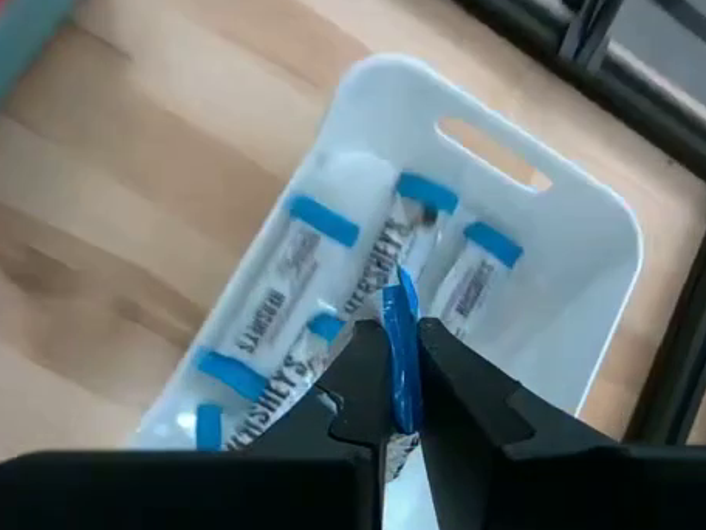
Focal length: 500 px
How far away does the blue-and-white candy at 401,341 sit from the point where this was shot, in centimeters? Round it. 10 centimeters
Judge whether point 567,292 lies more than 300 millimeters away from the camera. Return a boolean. false
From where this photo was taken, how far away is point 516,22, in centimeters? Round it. 27 centimeters
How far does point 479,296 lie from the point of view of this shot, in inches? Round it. 10 inches
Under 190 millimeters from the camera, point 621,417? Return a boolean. false
